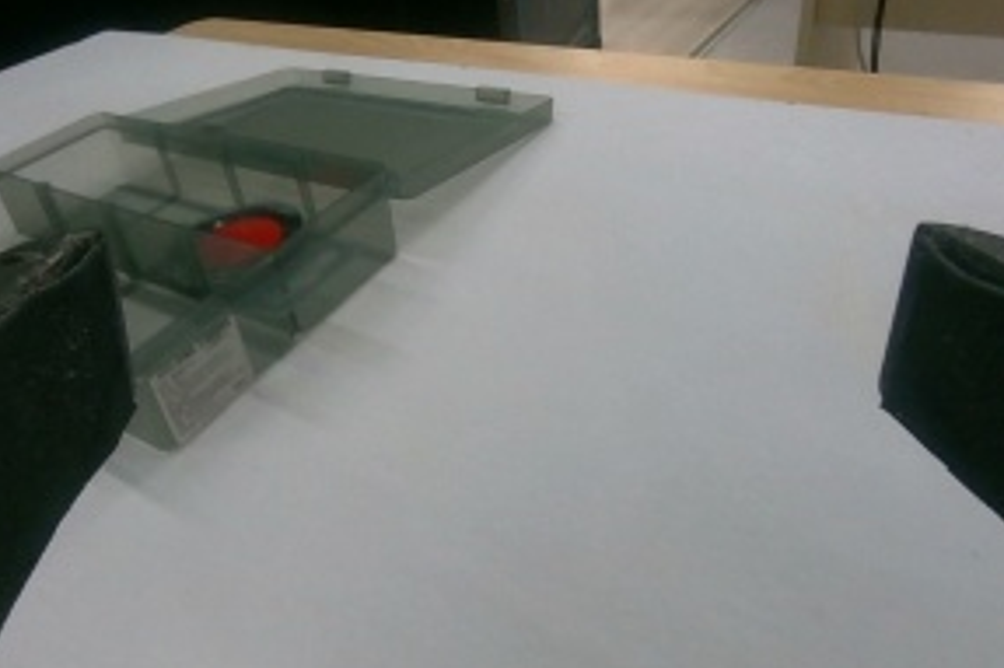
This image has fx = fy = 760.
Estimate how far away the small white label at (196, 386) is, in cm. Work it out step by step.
Actual size ≈ 3.4 cm
Opposite edges: (161, 416), (243, 349)
Size in pixels = sqrt((243 - 161)^2 + (416 - 349)^2) = 106 px
Depth = focal length * actual size / size in pixels = 760 * 3.4 / 106 = 24.4 cm
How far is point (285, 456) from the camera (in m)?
0.237
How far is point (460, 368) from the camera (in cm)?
25.9
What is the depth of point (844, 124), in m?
0.356
